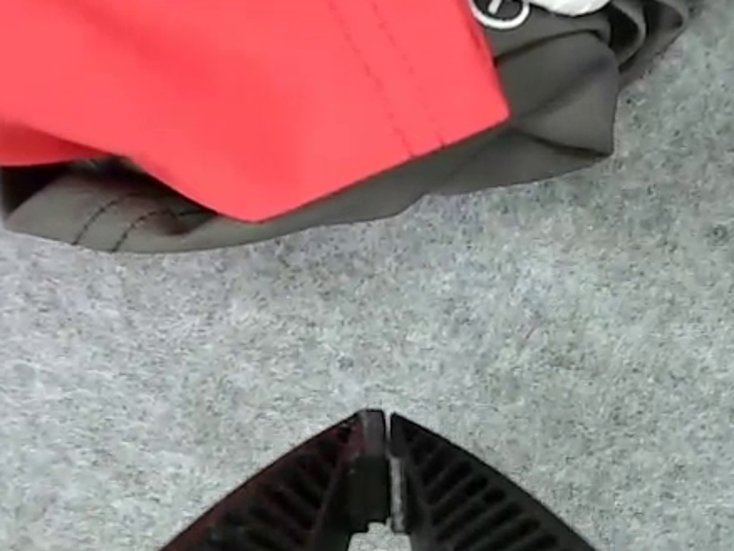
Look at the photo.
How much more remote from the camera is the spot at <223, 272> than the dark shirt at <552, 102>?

Approximately 6.1 centimetres.

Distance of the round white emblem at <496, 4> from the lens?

Approximately 13.5 centimetres.

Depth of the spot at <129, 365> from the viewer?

Approximately 22.1 centimetres.

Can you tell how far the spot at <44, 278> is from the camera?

Approximately 21.4 centimetres.

